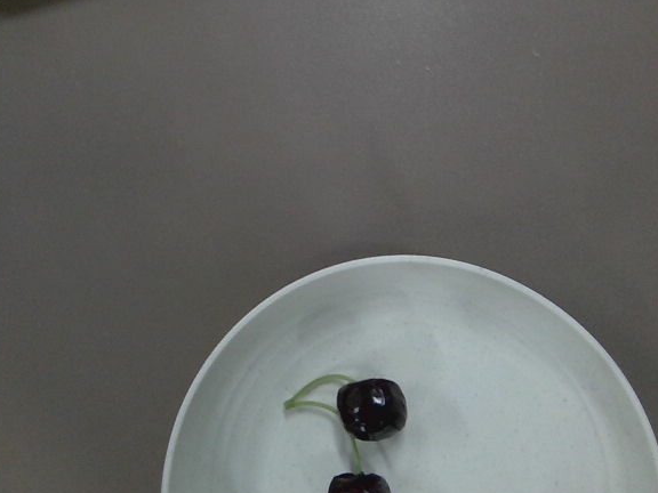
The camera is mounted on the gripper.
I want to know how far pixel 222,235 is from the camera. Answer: 25.9 centimetres
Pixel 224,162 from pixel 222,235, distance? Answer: 3.7 centimetres
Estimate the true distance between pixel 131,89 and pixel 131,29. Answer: 3.3 centimetres
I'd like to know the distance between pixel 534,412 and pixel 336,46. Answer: 19.9 centimetres
